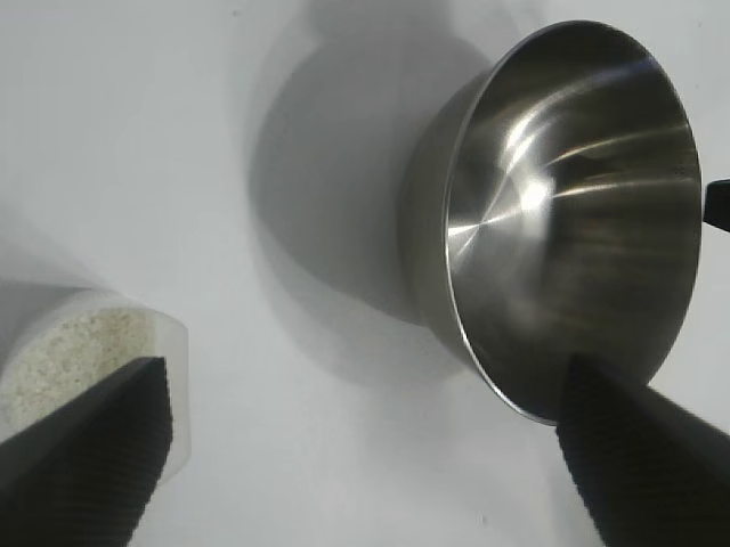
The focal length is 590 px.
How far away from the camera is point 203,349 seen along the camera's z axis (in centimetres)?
31.3

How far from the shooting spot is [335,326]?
0.351m

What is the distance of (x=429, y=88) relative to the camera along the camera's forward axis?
38.4 centimetres

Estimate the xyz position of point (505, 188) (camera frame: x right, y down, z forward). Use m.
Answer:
(0.088, -0.046, 0.389)

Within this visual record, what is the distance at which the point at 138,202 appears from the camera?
29.2cm

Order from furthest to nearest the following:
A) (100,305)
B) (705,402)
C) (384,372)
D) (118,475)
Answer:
(705,402) > (384,372) > (100,305) > (118,475)

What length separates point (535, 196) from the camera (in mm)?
395

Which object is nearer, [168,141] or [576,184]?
[168,141]

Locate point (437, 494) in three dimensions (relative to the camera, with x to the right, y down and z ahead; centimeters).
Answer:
(4.4, 15.8, 39.7)

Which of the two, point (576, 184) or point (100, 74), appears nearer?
point (100, 74)

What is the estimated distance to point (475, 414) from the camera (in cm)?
41.2

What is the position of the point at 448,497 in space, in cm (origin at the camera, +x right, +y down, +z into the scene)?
(5.2, 16.3, 40.3)

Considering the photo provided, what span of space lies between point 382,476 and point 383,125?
222mm

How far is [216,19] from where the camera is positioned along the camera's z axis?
0.309 m

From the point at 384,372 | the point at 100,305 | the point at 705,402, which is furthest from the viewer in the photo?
the point at 705,402

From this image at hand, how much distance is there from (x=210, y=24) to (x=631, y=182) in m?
0.265

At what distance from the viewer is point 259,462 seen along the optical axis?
333 millimetres

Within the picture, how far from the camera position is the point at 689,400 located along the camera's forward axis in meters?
0.520

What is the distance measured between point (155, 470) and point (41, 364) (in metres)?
0.122

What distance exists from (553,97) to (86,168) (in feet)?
0.852

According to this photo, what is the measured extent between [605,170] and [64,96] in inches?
12.11

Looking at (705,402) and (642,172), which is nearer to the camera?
(642,172)
